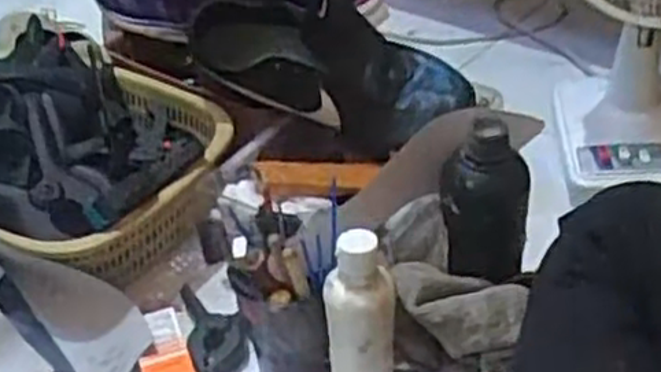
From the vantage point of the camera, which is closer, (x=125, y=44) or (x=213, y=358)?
(x=213, y=358)

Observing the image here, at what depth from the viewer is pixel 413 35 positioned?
3.653ft

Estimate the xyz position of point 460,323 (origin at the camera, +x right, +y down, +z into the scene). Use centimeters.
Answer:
(9.5, 10.1, 69.0)

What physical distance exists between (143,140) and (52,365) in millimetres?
233

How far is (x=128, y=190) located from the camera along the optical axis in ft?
2.46

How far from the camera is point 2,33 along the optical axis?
1063 millimetres

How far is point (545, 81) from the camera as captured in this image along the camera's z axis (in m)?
1.03

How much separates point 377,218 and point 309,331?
11.4cm

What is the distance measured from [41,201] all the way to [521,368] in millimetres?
430

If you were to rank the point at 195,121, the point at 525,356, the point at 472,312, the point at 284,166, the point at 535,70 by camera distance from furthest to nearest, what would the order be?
the point at 535,70 → the point at 195,121 → the point at 284,166 → the point at 472,312 → the point at 525,356

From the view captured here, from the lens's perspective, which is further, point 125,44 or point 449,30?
point 449,30

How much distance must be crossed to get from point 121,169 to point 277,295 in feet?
0.85

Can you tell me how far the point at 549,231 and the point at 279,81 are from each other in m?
0.30

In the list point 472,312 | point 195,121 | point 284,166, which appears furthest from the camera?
point 195,121

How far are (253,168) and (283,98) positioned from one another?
2.90 inches

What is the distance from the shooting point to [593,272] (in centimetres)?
60.2

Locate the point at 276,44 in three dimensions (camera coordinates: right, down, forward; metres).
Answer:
(-0.051, -0.132, 0.881)

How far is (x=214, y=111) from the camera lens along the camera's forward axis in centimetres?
87.0

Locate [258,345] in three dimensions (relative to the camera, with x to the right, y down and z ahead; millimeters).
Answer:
(-55, 121, 713)

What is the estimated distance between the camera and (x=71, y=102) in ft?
2.86

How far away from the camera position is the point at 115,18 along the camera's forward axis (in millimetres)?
975

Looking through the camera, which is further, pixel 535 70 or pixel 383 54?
pixel 535 70

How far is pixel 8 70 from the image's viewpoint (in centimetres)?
88.7
